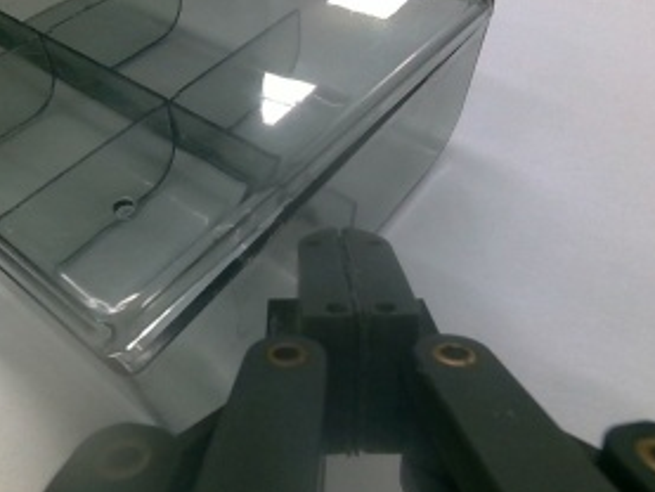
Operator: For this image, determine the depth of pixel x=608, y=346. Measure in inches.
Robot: 5.0 inches.
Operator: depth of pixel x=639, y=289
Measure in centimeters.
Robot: 13.7 centimeters.
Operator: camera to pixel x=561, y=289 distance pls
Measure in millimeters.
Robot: 136 millimeters.
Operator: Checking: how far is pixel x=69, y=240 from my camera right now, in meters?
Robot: 0.150 meters.
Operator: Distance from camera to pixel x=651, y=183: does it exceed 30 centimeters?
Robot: No.
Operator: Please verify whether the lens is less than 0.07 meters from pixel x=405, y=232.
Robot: No.
